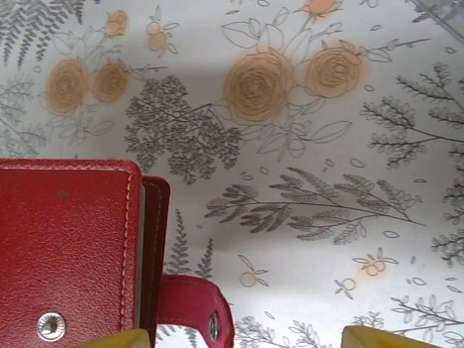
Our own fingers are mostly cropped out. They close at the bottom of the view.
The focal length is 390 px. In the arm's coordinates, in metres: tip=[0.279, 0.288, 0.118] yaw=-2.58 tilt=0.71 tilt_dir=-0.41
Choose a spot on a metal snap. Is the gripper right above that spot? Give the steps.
Metal snap: pixel (52, 326)
Going straight down, the gripper lands at: (336, 295)
Offset right in the image ~ -0.062 m
Offset up in the image ~ 0.001 m
Image right, in the arm's axes = (cos(yaw), sin(yaw)) = (cos(-2.58), sin(-2.58)) = (-0.846, -0.533)
Image up, in the arm's axes = (-sin(yaw), cos(yaw)) = (0.533, -0.846)
Move = offset right * image right + offset up * image up = -0.062 * (-0.846, -0.533) + 0.001 * (0.533, -0.846) = (0.053, 0.032) m
Goal = tip + move = (0.279, 0.288) + (0.053, 0.032) = (0.332, 0.320) m
Distance to move = sqrt(0.053**2 + 0.032**2) = 0.062 m
Lined up (within 0.02 m)? 0.062 >= 0.02, so no
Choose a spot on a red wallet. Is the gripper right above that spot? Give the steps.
Red wallet: pixel (46, 262)
Going straight down, the gripper lands at: (336, 295)
Offset right in the image ~ -0.064 m
Offset up in the image ~ 0.020 m
Image right, in the arm's axes = (cos(yaw), sin(yaw)) = (cos(-2.58), sin(-2.58)) = (-0.846, -0.533)
Image up, in the arm's axes = (-sin(yaw), cos(yaw)) = (0.533, -0.846)
Move = offset right * image right + offset up * image up = -0.064 * (-0.846, -0.533) + 0.020 * (0.533, -0.846) = (0.065, 0.017) m
Goal = tip + move = (0.279, 0.288) + (0.065, 0.017) = (0.344, 0.305) m
Distance to move = sqrt(0.065**2 + 0.017**2) = 0.067 m
Lined up (within 0.02 m)? 0.067 >= 0.02, so no
